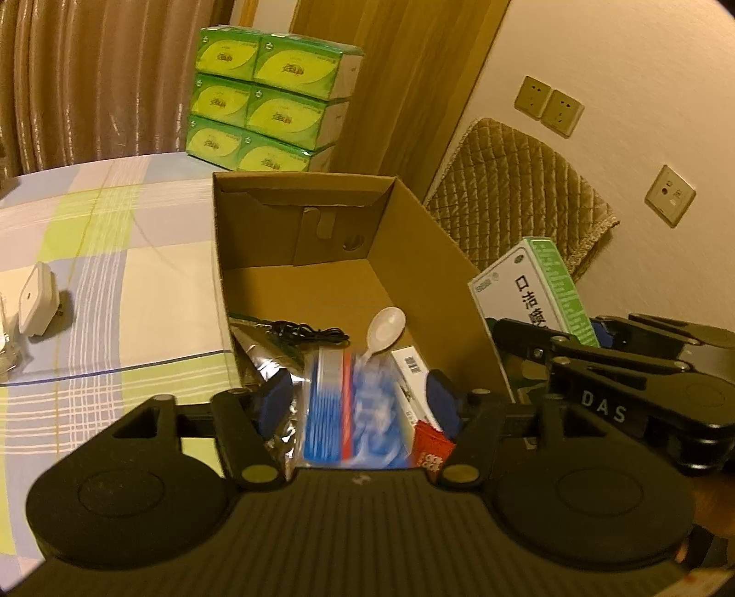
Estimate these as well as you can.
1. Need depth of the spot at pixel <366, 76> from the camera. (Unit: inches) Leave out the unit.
24.3
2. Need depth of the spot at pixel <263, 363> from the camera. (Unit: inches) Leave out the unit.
10.6
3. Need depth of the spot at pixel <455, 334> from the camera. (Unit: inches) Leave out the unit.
13.0
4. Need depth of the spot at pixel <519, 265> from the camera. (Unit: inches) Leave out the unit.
6.8
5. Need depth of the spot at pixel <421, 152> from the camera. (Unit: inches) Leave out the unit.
33.6
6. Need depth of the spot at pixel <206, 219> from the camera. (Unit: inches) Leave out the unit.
17.4
